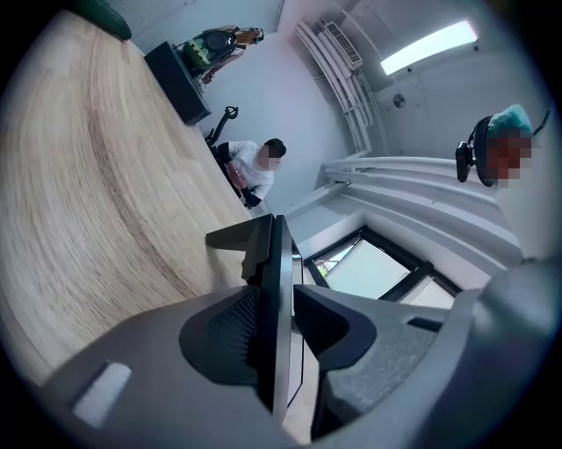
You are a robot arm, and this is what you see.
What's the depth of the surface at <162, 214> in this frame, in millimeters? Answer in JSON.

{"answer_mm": 104}

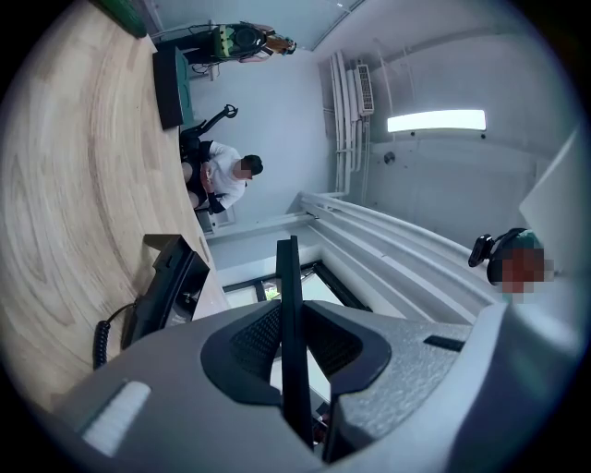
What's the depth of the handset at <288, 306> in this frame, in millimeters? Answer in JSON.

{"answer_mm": 100}

